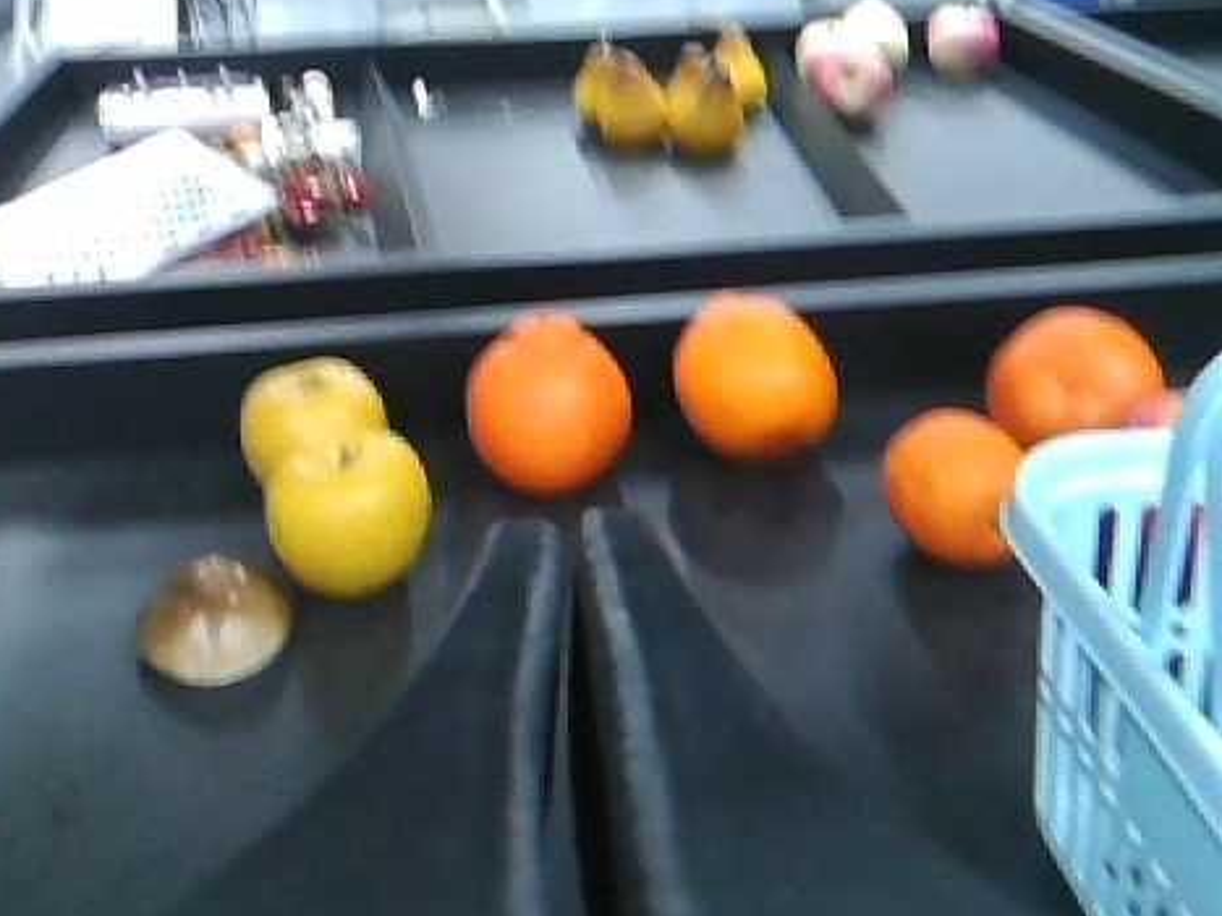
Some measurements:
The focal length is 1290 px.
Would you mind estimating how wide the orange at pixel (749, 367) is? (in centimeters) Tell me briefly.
The physical width of the orange at pixel (749, 367) comes out to 9.1 centimeters.
